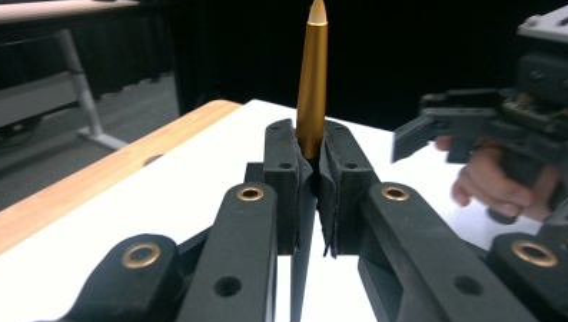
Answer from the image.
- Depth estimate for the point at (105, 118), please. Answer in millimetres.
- Approximately 2007 mm.
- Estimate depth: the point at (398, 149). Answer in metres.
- The point at (398, 149) sits about 0.228 m away.
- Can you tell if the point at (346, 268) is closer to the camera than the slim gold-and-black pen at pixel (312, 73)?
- Nope.
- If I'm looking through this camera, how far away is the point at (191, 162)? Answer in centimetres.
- About 45.0 cm from the camera.
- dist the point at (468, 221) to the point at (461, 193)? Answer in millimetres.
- My estimate is 109 mm.
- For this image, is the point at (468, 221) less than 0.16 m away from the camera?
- Nope.
